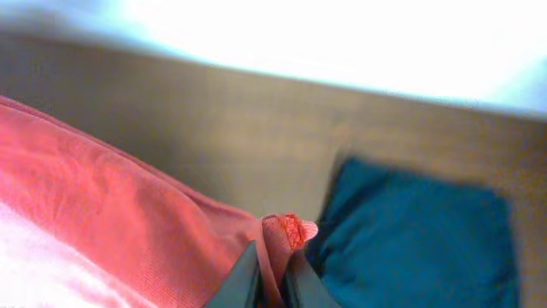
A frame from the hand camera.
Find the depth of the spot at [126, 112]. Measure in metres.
0.405

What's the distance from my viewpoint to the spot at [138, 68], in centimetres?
42.9

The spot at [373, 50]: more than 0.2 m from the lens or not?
Yes.

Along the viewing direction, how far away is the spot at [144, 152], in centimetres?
39.0

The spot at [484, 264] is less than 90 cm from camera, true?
Yes.

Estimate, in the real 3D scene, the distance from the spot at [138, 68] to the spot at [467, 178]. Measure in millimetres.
551

